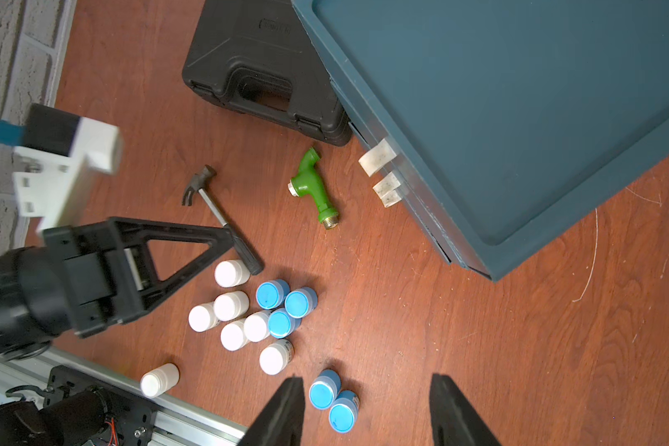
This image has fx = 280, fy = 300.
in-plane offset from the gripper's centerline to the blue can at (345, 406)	Left: 34 millimeters, down: 239 millimeters
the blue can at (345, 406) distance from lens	342 millimeters
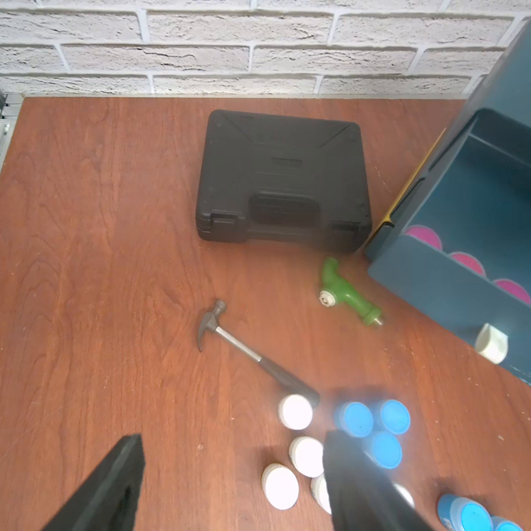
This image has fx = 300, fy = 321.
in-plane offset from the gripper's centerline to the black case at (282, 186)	Right: 63 millimeters, up: 5 millimeters
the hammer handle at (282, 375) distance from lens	362 millimeters
